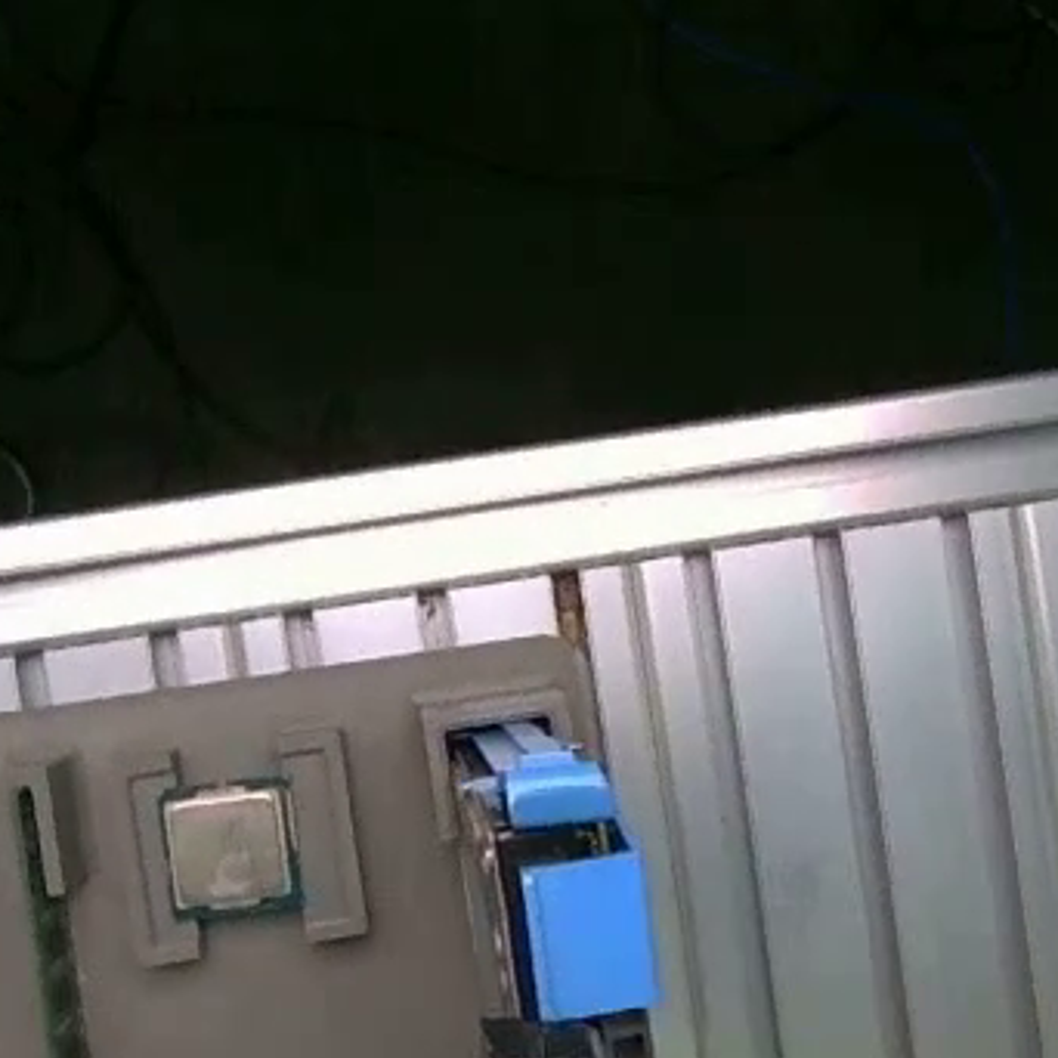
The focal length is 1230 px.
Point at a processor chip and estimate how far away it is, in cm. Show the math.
Position in the image: (230, 842)
Endpoints: (221, 788), (238, 913)
Size in the image = sqrt((238 - 221)^2 + (913 - 788)^2) = 126 px
True size: about 3.6 cm
Distance from the camera = focal length * true size / size in the image = 1230 * 3.6 / 126 = 35.1 cm
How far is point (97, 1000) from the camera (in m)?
0.350
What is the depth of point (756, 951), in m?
0.368
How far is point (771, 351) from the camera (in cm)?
119.7
